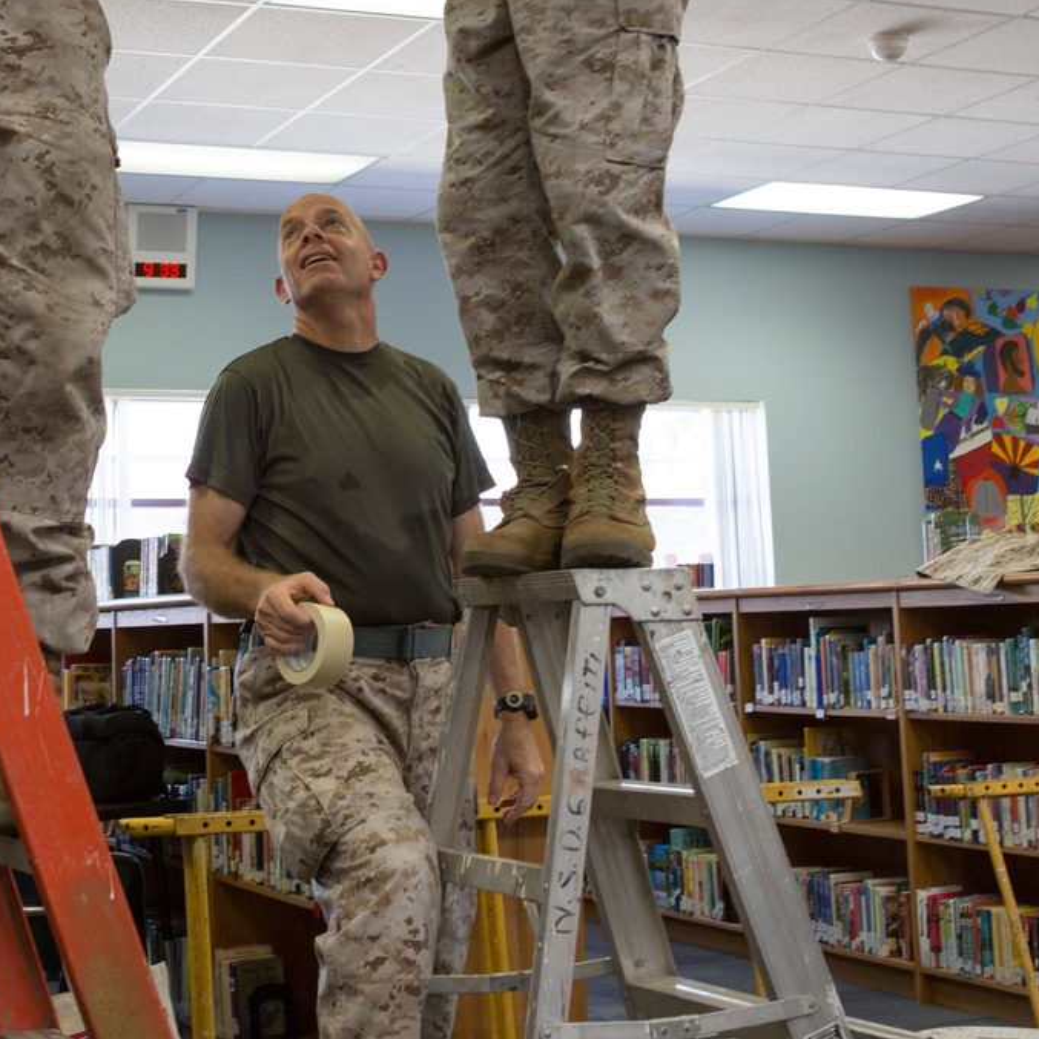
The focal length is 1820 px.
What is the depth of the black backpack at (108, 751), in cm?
431.2
